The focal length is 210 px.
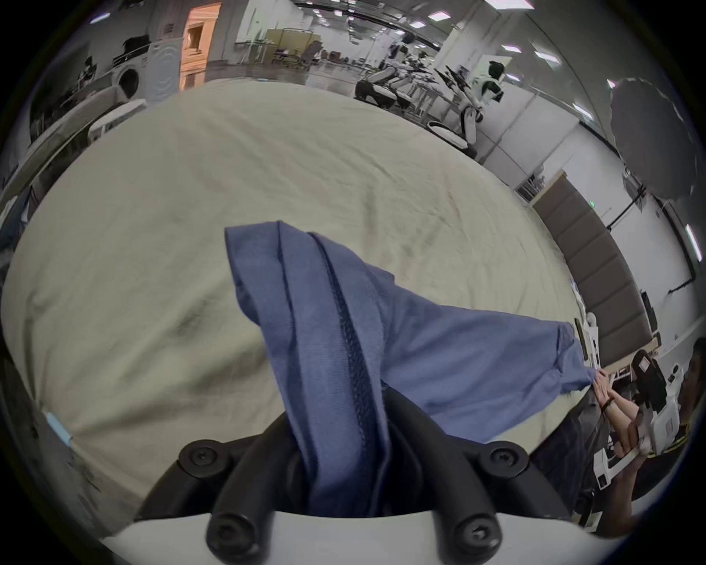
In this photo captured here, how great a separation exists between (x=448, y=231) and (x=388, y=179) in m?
0.136

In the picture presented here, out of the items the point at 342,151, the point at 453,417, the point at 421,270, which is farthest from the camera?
the point at 342,151

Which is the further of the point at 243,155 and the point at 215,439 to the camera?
the point at 243,155

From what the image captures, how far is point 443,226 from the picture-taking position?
31.7 cm

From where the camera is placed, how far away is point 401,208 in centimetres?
29.5

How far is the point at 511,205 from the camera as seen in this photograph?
2.248 ft

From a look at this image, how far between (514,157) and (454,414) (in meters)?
3.600

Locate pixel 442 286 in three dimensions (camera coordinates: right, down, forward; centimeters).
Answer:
(11.0, 0.4, 24.2)

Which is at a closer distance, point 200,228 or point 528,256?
point 200,228

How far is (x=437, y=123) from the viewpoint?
6.631ft

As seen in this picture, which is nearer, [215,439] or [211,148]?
[215,439]

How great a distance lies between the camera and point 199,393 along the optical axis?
4.29 inches

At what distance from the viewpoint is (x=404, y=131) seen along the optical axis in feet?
1.968

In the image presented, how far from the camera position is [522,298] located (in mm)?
323

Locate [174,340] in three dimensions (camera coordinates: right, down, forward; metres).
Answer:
(-0.137, 0.044, 0.117)

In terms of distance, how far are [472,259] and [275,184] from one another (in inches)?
12.30

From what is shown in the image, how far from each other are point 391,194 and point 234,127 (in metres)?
0.328

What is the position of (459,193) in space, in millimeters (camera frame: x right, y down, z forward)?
(264, -224, 446)

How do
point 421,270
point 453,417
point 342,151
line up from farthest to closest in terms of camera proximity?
point 342,151 → point 421,270 → point 453,417

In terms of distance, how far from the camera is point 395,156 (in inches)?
16.21

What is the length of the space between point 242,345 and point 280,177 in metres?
0.213

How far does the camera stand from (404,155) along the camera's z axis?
0.441m

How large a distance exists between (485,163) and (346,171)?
147.97 inches
